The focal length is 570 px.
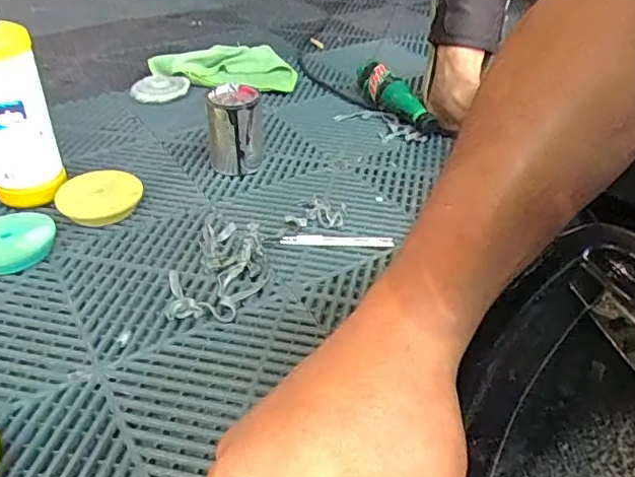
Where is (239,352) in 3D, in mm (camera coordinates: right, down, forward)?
(-72, 107, 530)

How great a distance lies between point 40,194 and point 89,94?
0.335 meters

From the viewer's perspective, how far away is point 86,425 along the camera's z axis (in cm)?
46.9

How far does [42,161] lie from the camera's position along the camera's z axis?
68.5 centimetres

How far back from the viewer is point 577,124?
23.7cm

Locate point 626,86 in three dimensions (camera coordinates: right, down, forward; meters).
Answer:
(0.131, -0.064, 0.241)

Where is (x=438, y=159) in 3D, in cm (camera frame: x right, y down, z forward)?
(17.6, -11.4, 82.4)

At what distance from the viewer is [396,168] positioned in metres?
0.800

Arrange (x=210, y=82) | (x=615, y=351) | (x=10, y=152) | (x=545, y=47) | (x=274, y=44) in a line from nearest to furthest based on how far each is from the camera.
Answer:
1. (x=545, y=47)
2. (x=615, y=351)
3. (x=10, y=152)
4. (x=210, y=82)
5. (x=274, y=44)

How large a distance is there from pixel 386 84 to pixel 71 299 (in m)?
0.562

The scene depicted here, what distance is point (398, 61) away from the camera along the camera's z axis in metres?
1.112

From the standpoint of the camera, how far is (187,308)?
0.555 metres

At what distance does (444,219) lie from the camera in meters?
0.216

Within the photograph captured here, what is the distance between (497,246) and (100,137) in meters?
0.754

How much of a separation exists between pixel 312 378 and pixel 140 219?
549mm

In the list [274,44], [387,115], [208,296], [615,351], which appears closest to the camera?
[615,351]

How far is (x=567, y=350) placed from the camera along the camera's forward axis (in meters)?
0.292

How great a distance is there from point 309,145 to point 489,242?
643mm

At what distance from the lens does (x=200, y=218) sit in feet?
2.278

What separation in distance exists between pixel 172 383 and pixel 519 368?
0.322m

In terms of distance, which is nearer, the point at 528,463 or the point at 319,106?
the point at 528,463

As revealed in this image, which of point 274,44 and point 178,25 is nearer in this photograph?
point 274,44
